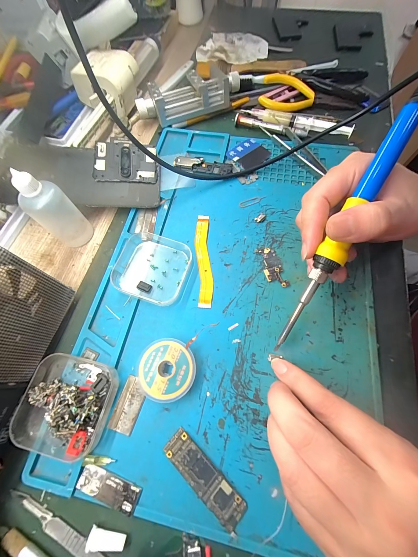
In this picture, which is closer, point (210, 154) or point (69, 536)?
point (69, 536)

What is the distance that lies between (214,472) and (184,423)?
0.119ft

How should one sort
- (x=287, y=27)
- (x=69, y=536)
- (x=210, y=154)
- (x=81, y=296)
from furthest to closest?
(x=287, y=27) > (x=210, y=154) > (x=81, y=296) > (x=69, y=536)

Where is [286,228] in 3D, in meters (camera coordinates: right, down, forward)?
(0.081, -0.052, 0.230)

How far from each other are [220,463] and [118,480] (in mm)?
72

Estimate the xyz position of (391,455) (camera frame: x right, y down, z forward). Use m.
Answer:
(0.092, 0.089, 0.111)

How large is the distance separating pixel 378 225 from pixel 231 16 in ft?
1.874

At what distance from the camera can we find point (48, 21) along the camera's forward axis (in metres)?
0.283

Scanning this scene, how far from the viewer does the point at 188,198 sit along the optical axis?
251 millimetres

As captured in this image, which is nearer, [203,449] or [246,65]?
[203,449]

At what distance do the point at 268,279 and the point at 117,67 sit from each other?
0.321m

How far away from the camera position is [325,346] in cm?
18.5

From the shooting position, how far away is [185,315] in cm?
20.0

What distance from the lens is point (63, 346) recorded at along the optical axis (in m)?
0.195

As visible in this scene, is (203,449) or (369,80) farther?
(369,80)

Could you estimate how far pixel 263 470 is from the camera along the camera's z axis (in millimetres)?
156

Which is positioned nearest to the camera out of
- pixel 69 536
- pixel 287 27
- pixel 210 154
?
pixel 69 536

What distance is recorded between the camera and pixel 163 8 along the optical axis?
1.254 feet

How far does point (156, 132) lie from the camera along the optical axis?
0.293 metres

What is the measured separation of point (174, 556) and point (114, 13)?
19.85 inches

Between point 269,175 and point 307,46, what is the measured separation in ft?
0.945

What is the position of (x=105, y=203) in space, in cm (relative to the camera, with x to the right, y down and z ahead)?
(-11.1, -8.0, 23.5)

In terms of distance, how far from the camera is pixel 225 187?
254 mm
